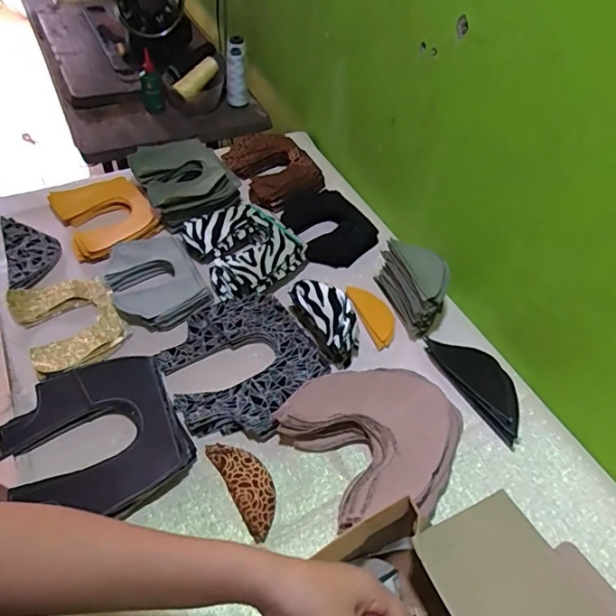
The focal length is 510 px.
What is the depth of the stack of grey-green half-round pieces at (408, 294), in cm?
73.1
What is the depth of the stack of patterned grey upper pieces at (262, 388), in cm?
65.5
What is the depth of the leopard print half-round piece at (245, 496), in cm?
57.1
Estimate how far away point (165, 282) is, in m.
0.72
